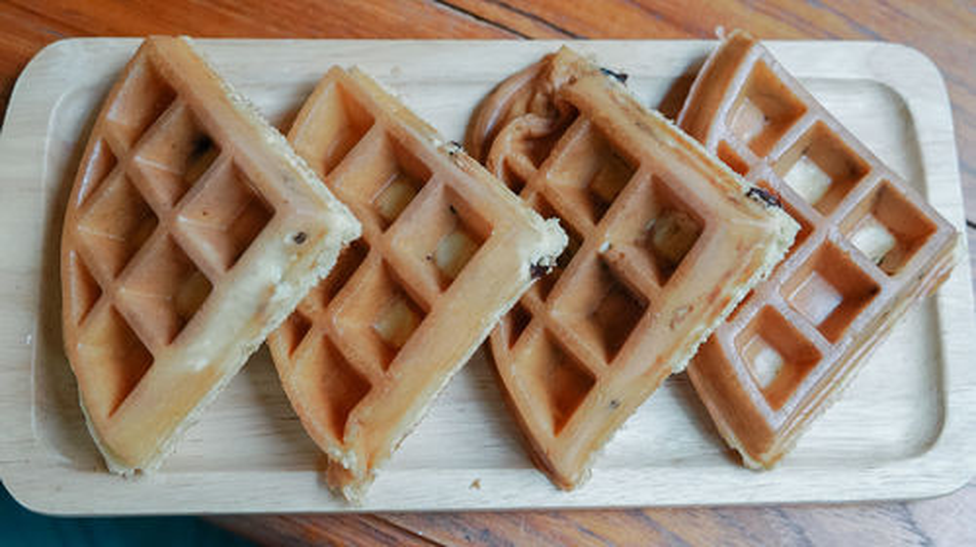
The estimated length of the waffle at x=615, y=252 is 115 mm.
